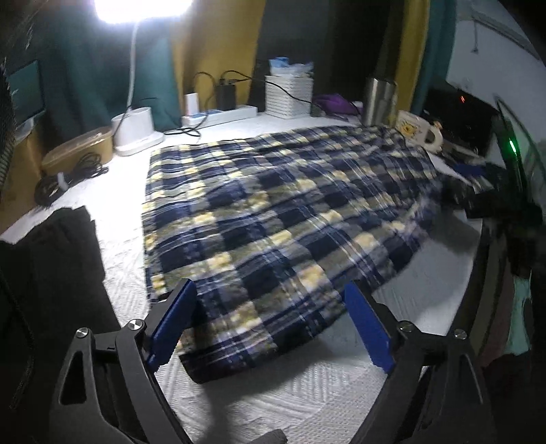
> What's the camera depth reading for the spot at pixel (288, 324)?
About 0.114 m.
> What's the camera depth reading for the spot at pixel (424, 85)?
About 0.632 m.
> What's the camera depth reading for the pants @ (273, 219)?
About 0.168 m.
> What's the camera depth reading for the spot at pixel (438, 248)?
About 0.195 m.
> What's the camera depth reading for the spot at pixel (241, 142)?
About 0.336 m.
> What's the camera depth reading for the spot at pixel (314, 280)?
About 0.131 m.
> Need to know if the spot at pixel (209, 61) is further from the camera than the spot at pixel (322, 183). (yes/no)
Yes.
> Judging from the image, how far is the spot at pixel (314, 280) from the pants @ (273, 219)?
About 0.061 m.
